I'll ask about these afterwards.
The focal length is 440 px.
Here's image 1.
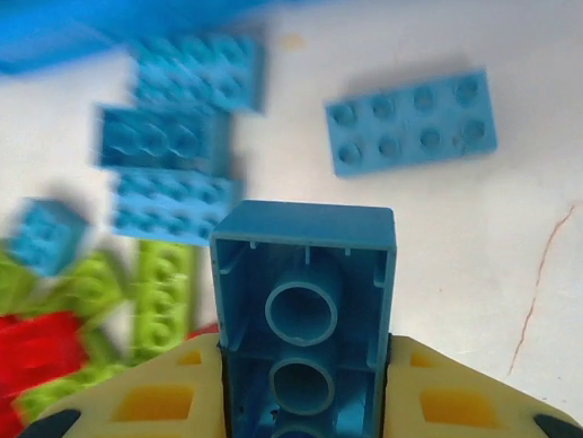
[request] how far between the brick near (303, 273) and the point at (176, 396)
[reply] About 3cm, straight-line.
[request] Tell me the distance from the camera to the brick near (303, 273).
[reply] Close to 8cm.
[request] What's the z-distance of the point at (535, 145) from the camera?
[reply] 17cm from the camera.
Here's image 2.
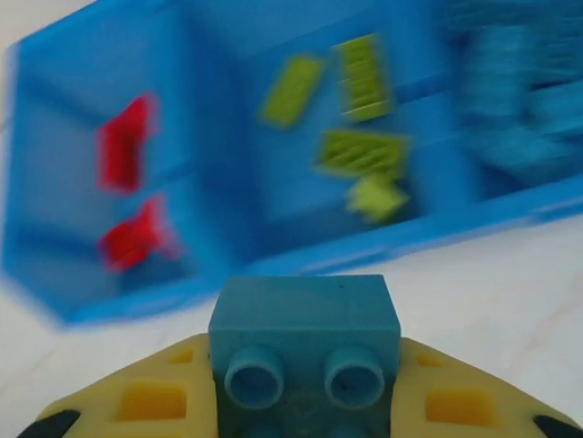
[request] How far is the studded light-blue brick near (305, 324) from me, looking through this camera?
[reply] The studded light-blue brick near (305, 324) sits about 7cm away.
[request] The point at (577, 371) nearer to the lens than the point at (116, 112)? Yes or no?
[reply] Yes
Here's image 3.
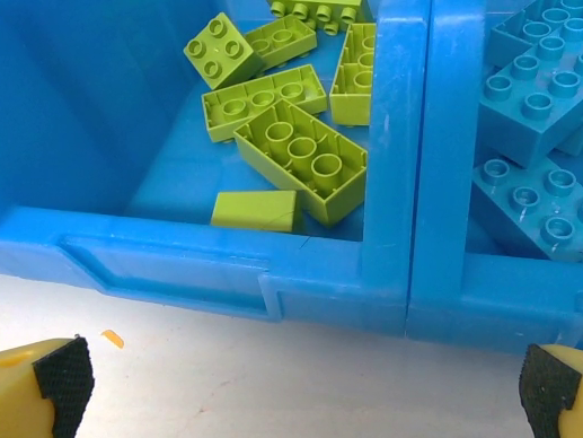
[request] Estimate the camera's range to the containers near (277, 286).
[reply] 13cm or so.
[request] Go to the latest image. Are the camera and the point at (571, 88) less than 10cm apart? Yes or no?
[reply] No
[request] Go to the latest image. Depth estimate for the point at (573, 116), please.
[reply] Close to 16cm.
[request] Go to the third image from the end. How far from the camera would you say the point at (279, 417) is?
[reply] The camera is 9cm from the point at (279, 417).
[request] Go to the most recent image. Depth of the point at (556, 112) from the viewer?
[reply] Depth: 16cm.
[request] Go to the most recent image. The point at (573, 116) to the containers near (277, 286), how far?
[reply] roughly 13cm
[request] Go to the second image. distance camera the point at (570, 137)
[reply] 29cm.
